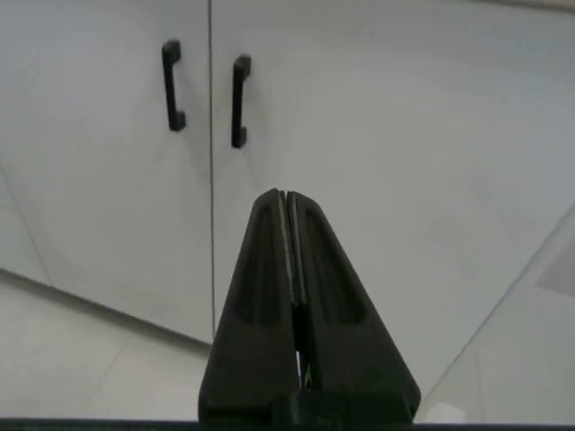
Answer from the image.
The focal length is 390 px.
**Question:** Is the point at (91,145) nearer the camera than the point at (412,129), or is it the reverse?
**Answer:** point at (412,129)

**Question:** As seen in the photo, which lies farther from the camera: the point at (79,249) or the point at (388,59)?
**Answer:** point at (79,249)

**Question:** Which is closer to where the photo was taken from, the point at (143,261) or the point at (185,105)?
**Answer:** point at (185,105)

**Question:** What depth would a depth sensor at the camera report for the point at (225,254)? Measure in centimeters. Digits only.
**Answer:** 60.0

**Question:** how far away is the point at (388,59) from the point at (91,145)
Measure in centimeters. Digits only.
**Answer:** 40.9

